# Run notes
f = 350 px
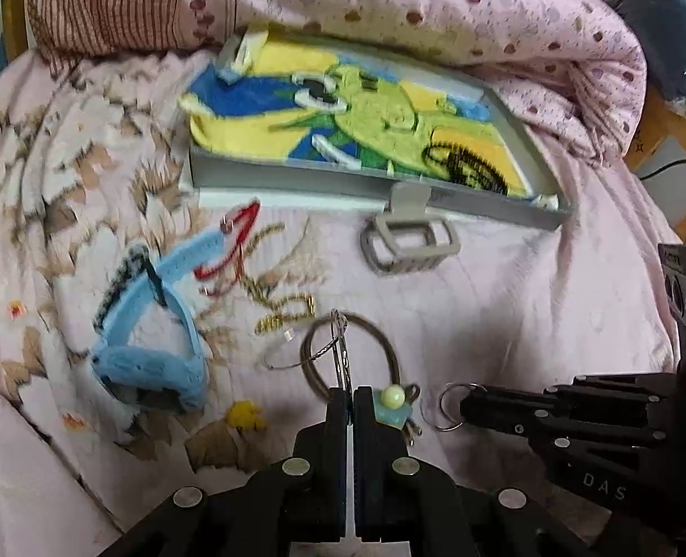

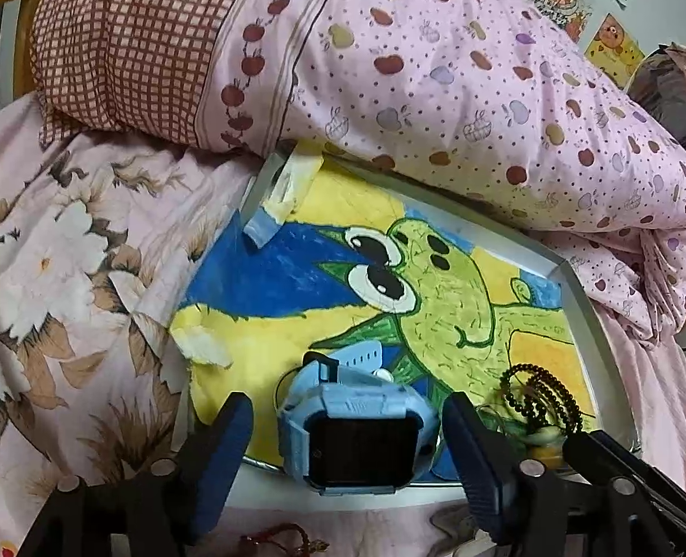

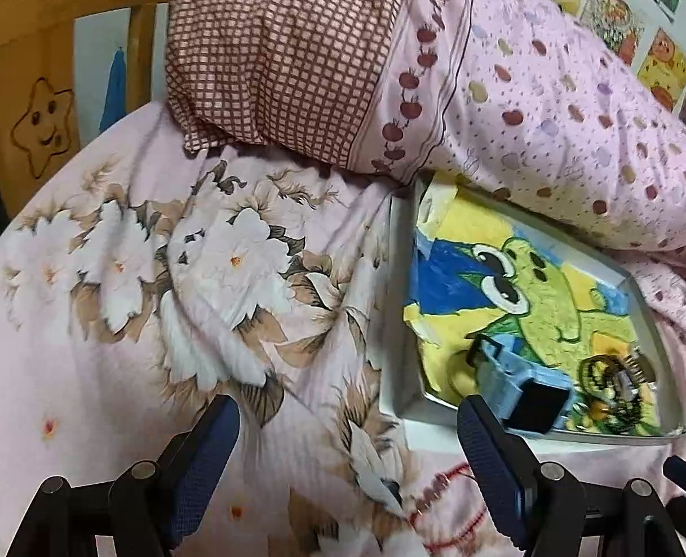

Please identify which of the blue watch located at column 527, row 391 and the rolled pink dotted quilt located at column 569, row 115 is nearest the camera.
The blue watch

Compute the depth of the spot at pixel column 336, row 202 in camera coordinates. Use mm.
331 mm

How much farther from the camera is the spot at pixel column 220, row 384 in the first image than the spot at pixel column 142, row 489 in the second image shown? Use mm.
99 mm

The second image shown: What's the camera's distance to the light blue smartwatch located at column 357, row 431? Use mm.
103 mm

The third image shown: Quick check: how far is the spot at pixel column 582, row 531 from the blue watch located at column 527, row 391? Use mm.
122 mm

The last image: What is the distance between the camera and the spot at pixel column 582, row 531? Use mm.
42 mm

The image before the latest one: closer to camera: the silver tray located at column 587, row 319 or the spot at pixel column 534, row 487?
The spot at pixel column 534, row 487

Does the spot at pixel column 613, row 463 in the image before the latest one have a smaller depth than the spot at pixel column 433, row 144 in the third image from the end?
Yes

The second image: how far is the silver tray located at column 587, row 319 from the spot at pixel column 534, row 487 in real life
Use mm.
336 mm

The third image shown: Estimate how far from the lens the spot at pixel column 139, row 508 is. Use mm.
51 mm

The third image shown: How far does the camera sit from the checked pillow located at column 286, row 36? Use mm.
248 mm

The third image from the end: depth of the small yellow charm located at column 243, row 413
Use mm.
151 mm

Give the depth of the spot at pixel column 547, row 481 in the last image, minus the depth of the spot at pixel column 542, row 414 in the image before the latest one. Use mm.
-161 mm

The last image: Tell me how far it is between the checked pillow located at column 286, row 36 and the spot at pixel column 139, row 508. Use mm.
328 mm

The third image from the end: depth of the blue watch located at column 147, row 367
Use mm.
123 mm

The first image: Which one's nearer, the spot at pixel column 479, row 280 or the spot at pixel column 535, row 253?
The spot at pixel column 479, row 280

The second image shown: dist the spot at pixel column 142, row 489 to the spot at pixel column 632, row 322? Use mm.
542 mm

